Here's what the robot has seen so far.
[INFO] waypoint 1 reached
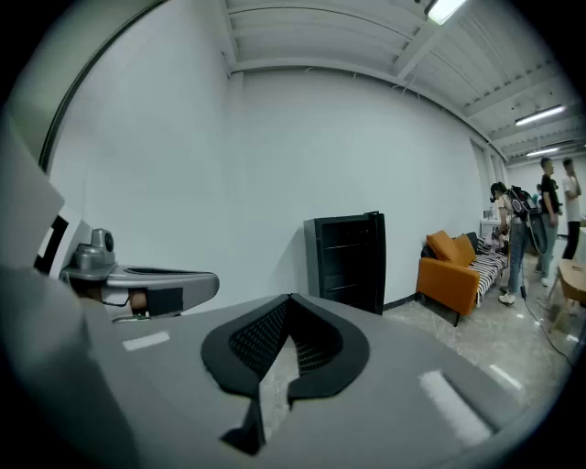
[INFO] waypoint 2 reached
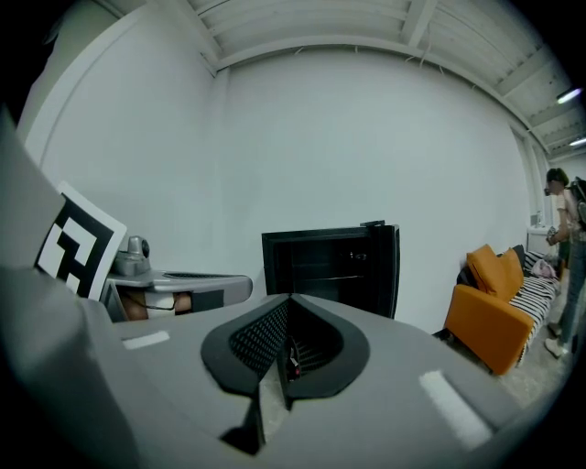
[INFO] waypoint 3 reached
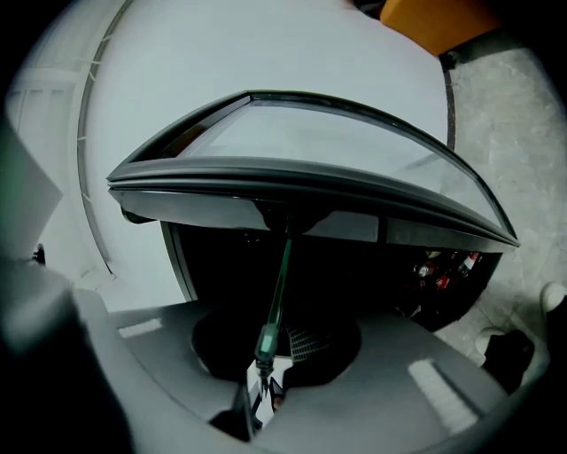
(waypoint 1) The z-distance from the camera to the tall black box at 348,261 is 106 centimeters.
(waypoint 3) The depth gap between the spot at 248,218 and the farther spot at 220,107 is 7 centimeters.
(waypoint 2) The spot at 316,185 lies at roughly 79 centimeters from the camera.
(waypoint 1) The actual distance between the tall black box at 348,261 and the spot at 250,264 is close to 80 centimeters.
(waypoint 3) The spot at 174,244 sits 14 centimeters from the camera.
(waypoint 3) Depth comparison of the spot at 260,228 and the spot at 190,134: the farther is the spot at 190,134.
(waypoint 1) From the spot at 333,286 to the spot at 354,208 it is 67 centimeters.
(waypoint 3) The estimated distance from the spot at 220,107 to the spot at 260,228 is 22 centimeters.
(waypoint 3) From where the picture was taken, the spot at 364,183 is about 7 centimeters away.
